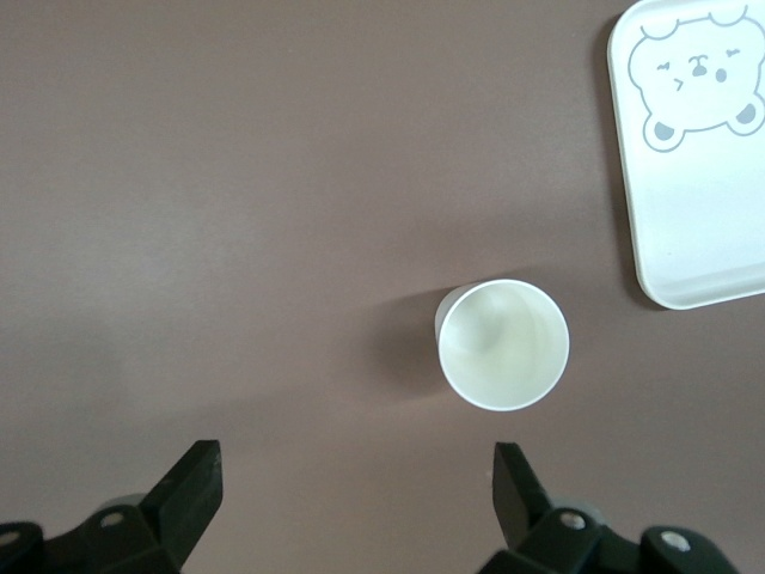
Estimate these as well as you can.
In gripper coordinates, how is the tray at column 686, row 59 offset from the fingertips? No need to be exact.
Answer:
You'd move 227 mm right, 215 mm up and 187 mm forward.
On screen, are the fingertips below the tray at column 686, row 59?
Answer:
Yes.
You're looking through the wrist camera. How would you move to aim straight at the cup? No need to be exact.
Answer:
Shift it 96 mm right and 19 mm up.
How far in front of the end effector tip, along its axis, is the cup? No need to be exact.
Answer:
189 mm.
